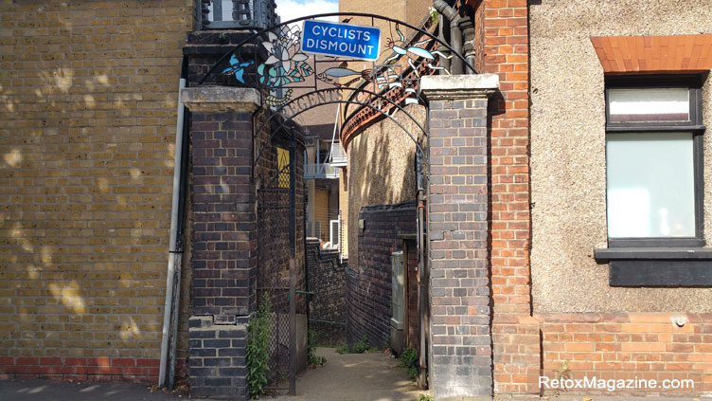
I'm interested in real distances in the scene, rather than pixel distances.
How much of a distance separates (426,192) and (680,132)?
2669 mm

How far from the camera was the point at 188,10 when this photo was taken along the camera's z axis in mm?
6062

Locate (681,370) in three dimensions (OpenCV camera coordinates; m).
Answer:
(3.16, 1.65, 5.21)

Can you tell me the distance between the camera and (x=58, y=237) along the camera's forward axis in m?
6.06

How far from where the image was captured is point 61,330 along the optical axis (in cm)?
603

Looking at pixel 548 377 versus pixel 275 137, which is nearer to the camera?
pixel 548 377

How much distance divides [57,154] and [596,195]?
5.87 m

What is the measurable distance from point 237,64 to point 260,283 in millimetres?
2386

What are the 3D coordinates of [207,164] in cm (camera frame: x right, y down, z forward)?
(-154, -37, 557)

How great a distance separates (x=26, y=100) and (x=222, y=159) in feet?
8.40

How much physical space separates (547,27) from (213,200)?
3855mm

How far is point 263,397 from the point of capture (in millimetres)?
5656

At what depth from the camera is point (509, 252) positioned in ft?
17.4

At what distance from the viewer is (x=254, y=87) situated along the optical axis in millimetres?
5797

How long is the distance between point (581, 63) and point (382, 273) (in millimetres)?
4885

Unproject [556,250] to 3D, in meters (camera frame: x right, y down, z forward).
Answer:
(2.02, 0.51, 5.40)

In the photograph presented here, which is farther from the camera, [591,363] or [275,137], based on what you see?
[275,137]

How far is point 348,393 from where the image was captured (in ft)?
19.5

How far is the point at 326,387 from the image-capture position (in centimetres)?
622

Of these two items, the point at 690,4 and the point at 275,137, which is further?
the point at 275,137

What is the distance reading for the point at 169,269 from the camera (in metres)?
5.84
